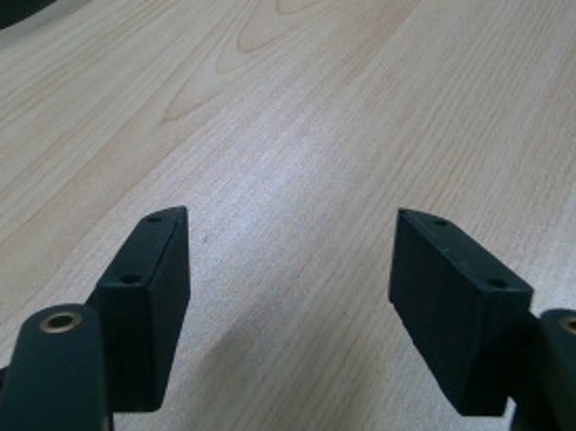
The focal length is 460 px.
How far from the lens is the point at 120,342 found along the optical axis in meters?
0.071

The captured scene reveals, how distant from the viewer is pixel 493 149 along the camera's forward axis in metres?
0.158

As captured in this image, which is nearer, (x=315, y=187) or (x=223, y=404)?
(x=223, y=404)

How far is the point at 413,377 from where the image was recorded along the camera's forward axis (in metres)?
0.116

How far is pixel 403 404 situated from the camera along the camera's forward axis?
0.368ft

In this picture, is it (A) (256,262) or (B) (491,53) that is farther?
(B) (491,53)

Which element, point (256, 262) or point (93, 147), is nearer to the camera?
point (256, 262)

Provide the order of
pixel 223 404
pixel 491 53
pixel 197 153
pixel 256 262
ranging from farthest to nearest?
pixel 491 53 → pixel 197 153 → pixel 256 262 → pixel 223 404

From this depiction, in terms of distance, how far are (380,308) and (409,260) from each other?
0.036m

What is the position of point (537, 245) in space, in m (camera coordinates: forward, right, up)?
(0.138, 0.072, -0.009)

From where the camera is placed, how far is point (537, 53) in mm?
185

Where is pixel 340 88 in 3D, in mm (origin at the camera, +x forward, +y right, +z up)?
(172, 19, 47)

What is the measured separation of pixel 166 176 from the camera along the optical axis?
14.7 centimetres

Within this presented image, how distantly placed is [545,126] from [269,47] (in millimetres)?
105

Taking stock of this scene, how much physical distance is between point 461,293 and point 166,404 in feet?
0.245

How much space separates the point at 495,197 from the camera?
0.147 metres

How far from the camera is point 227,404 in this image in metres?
0.110

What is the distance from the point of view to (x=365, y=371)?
11.6 centimetres

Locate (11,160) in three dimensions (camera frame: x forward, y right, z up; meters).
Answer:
(0.149, -0.096, 0.019)

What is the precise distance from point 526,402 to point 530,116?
0.126 metres

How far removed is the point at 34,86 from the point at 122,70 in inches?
1.36

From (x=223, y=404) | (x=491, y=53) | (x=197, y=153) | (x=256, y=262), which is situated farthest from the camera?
(x=491, y=53)

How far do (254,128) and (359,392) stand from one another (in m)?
0.092
